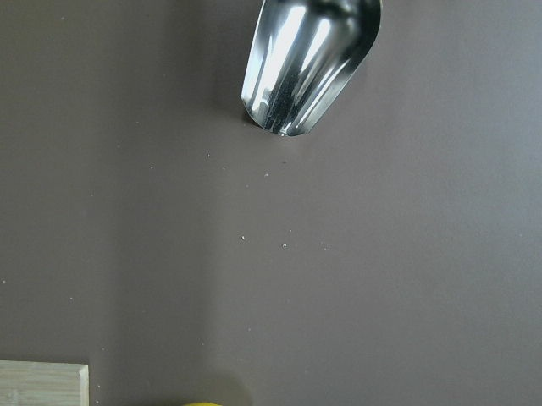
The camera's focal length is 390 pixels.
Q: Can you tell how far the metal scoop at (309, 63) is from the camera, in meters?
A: 0.334 meters
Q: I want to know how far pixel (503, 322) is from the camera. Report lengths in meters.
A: 0.370 meters
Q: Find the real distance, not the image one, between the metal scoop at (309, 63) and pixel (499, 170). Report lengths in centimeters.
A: 20.2 centimeters
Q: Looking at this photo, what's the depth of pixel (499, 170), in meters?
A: 0.363 meters
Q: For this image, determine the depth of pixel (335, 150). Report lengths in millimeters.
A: 362 millimeters
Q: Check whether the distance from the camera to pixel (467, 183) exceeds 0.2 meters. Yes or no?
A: Yes
